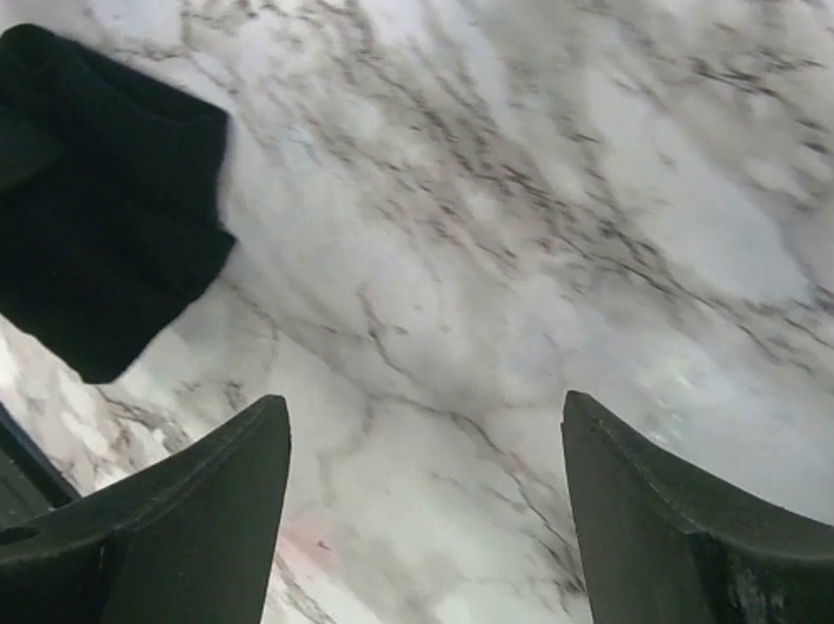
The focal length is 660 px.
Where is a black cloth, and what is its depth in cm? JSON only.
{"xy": [103, 245], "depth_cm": 20.1}
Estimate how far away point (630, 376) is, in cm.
18.6
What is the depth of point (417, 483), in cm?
22.9
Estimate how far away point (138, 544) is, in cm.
7.7
